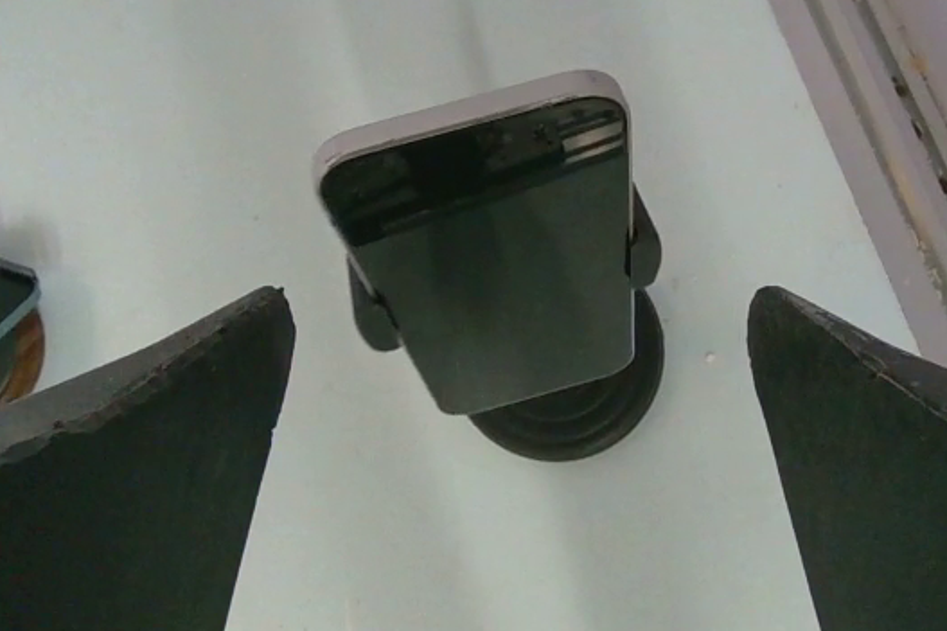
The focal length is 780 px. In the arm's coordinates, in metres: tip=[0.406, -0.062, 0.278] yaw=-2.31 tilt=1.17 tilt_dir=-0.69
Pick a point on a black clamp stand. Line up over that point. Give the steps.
Black clamp stand: at (566, 425)
Going straight down, the gripper lands at: (564, 359)
Error right in the picture ~ -0.012 m
Error up in the picture ~ -0.019 m
Picture right, in the arm's axes = (cos(yaw), sin(yaw)) = (cos(-2.31), sin(-2.31)) = (-0.674, -0.739)
Picture up, in the arm's axes = (-sin(yaw), cos(yaw)) = (0.739, -0.674)
Move = error right * picture right + error up * picture up = -0.012 * (-0.674, -0.739) + (-0.019) * (0.739, -0.674) = (-0.006, 0.022) m
Target = tip + move = (0.406, -0.062) + (-0.006, 0.022) = (0.400, -0.040) m
Length of the move = sqrt((-0.006)**2 + 0.022**2) = 0.023 m
Lined up to begin with (within 0.02 m)? 0.023 >= 0.02, so no
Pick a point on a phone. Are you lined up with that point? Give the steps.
Phone: at (477, 187)
Going straight down, the gripper lands at: (564, 359)
Error right in the picture ~ -0.011 m
Error up in the picture ~ 0.030 m
Picture right, in the arm's axes = (cos(yaw), sin(yaw)) = (cos(-2.31), sin(-2.31)) = (-0.674, -0.739)
Picture up, in the arm's axes = (-sin(yaw), cos(yaw)) = (0.739, -0.674)
Move = error right * picture right + error up * picture up = -0.011 * (-0.674, -0.739) + 0.030 * (0.739, -0.674) = (0.030, -0.012) m
Target = tip + move = (0.406, -0.062) + (0.030, -0.012) = (0.436, -0.074) m
Length of the move = sqrt(0.030**2 + (-0.012)**2) = 0.032 m
Lined up (within 0.02 m)? 0.032 >= 0.02, so no
